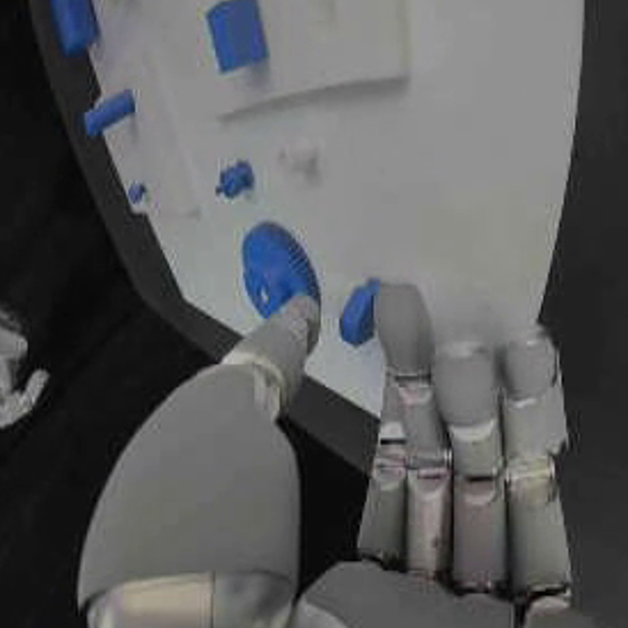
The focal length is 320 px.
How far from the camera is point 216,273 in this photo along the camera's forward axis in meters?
0.29

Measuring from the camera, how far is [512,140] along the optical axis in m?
0.08

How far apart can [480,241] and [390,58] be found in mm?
61

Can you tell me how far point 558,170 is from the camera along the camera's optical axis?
75 mm

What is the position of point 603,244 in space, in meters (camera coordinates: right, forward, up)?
(0.096, 0.077, 0.025)

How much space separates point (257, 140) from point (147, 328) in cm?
112.1

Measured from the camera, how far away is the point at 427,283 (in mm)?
134

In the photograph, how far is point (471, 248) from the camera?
11.1cm

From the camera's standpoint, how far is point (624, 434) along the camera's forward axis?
0.296 feet

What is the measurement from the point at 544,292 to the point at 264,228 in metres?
0.15

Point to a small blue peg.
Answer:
[360, 312]

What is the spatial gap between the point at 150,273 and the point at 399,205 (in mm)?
514

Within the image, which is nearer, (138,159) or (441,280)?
(441,280)

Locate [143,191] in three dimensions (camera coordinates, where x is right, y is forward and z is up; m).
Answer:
(-0.157, 0.265, 0.095)

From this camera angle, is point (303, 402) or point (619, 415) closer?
point (619, 415)

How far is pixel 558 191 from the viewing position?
0.256ft

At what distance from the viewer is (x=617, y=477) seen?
9.8 cm

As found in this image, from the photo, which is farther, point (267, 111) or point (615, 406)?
point (267, 111)
